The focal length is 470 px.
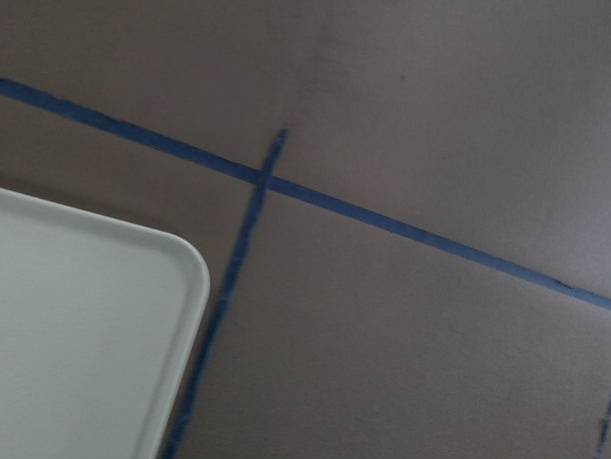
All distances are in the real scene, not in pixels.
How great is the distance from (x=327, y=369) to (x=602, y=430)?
306 mm

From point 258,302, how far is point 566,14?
1.229 feet

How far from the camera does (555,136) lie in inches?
16.32

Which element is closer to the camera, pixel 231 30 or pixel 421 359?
pixel 231 30

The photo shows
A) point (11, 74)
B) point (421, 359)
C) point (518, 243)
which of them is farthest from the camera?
point (518, 243)

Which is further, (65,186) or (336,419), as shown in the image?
(336,419)

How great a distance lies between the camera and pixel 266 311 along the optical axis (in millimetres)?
322

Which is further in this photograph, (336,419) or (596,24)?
(596,24)

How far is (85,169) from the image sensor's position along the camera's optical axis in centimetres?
28.1

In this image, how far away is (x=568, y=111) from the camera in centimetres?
41.9

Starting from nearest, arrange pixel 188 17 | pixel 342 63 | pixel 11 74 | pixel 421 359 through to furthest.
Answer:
pixel 11 74 < pixel 188 17 < pixel 342 63 < pixel 421 359

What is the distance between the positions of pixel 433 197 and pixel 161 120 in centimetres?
21.0

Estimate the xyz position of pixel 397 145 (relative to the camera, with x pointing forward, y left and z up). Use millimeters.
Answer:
(357, -70, 64)

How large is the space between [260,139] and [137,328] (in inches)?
5.74

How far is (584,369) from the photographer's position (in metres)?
0.432

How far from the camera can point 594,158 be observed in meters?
0.432

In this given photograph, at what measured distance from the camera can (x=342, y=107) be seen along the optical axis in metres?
0.340

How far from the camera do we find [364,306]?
349 mm

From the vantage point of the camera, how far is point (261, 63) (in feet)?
1.045

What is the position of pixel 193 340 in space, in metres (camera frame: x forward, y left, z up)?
(0.303, 0.073, -0.072)

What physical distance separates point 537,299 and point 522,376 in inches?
2.72

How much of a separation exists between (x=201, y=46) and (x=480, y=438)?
1.231 ft

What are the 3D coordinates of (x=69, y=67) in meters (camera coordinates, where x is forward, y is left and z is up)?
(0.278, 0.139, 0.096)
